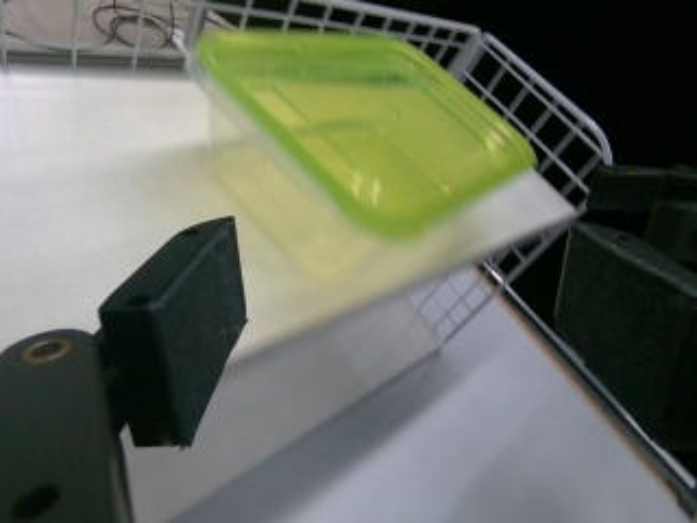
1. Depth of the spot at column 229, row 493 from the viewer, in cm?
The camera is 32 cm from the spot at column 229, row 493.
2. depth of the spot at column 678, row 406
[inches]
Close to 3 in.
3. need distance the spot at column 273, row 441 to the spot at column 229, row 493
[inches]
The distance is about 2 in.
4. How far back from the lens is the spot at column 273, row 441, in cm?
Somewhere near 35 cm.
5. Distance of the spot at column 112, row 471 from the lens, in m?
Roughly 0.05 m from the viewpoint.
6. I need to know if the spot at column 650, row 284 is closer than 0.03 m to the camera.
no
